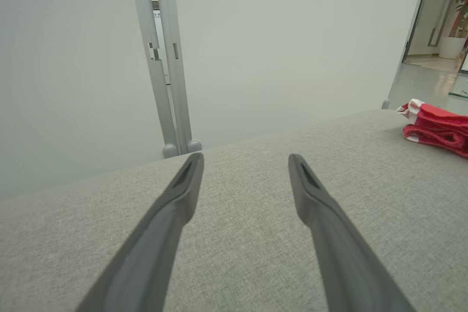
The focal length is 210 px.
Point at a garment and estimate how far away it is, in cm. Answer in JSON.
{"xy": [460, 130], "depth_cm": 28.7}
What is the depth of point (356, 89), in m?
0.82
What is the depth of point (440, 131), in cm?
30.6
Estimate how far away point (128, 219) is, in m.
0.20
